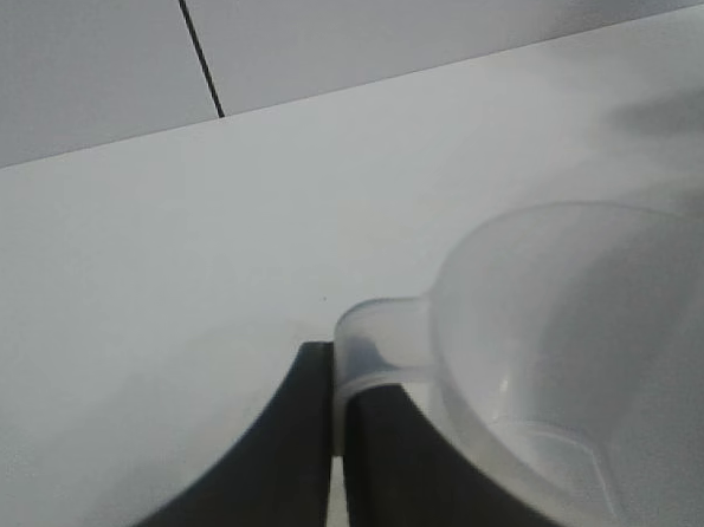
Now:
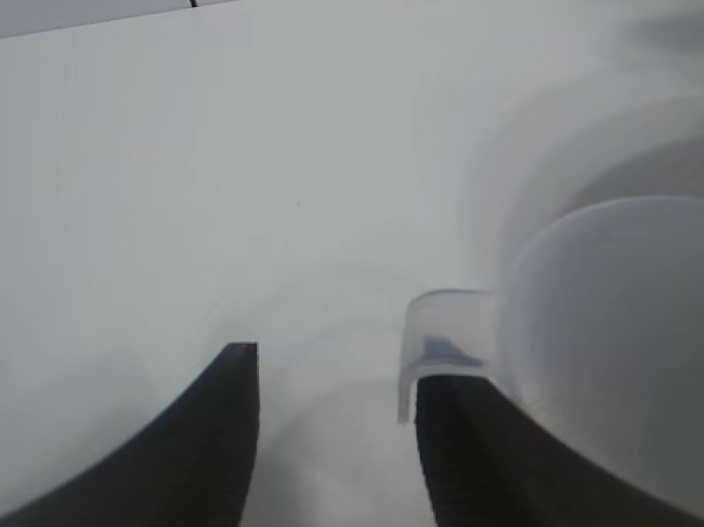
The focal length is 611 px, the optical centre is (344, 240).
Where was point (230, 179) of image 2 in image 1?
[263, 279]
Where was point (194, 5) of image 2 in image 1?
[221, 116]
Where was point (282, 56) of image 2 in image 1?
[302, 160]
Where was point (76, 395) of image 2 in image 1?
[142, 489]
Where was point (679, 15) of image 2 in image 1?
[657, 103]
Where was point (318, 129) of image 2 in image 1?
[339, 228]
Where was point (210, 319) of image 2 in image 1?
[254, 413]
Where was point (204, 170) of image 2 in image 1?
[240, 272]
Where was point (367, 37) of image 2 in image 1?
[377, 138]
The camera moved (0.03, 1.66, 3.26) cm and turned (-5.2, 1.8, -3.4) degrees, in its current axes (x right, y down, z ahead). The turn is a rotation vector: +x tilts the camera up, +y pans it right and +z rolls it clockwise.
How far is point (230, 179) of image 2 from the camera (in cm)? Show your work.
Same point in image 1: (263, 279)
Lens distortion: small
With the camera's turn undone = (263, 279) rotated by (5.2, -1.8, 3.4) degrees = (243, 218)
Shift in y = 218 - 179 = 39 px
Pixels from centre = 218 - 240 = -22 px
Depth = (focal length * move down - pixels from centre * move ahead) / shift = (611 * 1.66 - (-22) * 3.26) / 39 = (1014.26 - (-71.72)) / 39 = 1085.98 / 39 = 27.8 cm
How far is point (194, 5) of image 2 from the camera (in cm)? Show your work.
Same point in image 1: (221, 116)
Lens distortion: small
With the camera's turn undone = (221, 116) rotated by (5.2, -1.8, 3.4) degrees = (207, 48)
Shift in y = 48 - 5 = 43 px
Pixels from centre = 48 - 240 = -192 px
Depth = (focal length * move down - pixels from centre * move ahead) / shift = (611 * 1.66 - (-192) * 3.26) / 43 = (1014.26 - (-625.92)) / 43 = 1640.18 / 43 = 38.1 cm
